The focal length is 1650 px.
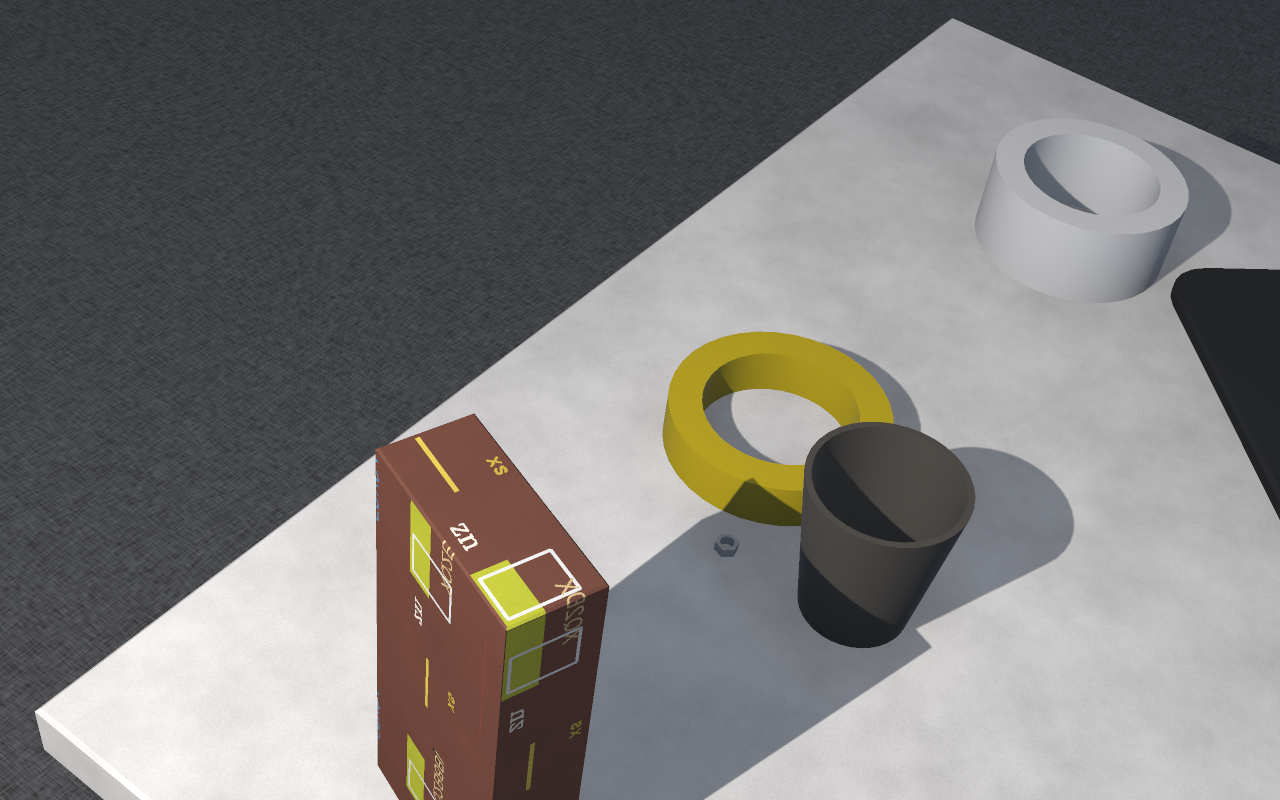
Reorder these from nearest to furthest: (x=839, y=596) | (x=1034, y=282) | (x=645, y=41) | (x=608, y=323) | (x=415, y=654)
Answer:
(x=415, y=654)
(x=839, y=596)
(x=608, y=323)
(x=1034, y=282)
(x=645, y=41)

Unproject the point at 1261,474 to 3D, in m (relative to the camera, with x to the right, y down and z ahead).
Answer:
(0.307, 0.037, 0.814)

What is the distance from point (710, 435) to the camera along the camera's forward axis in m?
0.765

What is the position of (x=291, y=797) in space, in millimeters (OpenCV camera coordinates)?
(-134, 152, 632)

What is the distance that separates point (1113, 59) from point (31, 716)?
2000 mm

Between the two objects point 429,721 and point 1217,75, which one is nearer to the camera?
point 429,721

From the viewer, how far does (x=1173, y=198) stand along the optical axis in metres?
0.903

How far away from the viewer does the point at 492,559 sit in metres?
0.495

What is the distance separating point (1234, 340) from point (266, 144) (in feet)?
5.642

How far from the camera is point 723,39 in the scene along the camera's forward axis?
2.674 meters

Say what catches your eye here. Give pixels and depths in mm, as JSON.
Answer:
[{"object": "nut", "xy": [729, 541], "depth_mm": 748}]

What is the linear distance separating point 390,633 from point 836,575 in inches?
7.83

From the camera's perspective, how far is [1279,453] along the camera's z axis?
819mm

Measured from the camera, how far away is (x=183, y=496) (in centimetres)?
185.0

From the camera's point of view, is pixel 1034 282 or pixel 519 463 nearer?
pixel 519 463

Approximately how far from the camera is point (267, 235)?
2.195 m

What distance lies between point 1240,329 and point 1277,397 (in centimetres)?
5.3

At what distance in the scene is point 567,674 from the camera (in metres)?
0.513
